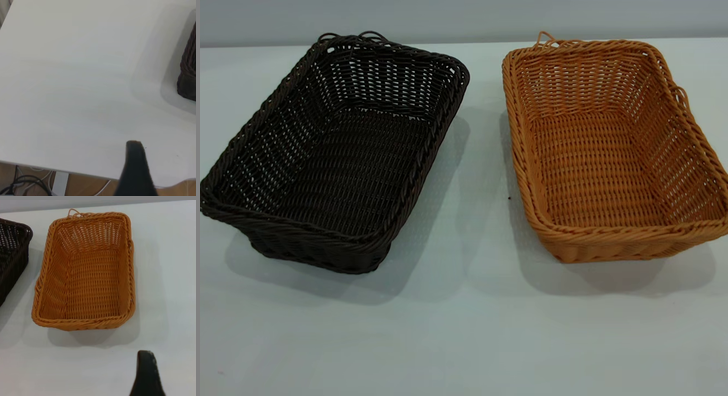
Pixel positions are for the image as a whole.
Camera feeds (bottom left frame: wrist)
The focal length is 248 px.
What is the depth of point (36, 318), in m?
0.46
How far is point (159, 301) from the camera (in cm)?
53.7
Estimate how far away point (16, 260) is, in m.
0.56
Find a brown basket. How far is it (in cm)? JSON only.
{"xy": [85, 271], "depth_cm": 60.0}
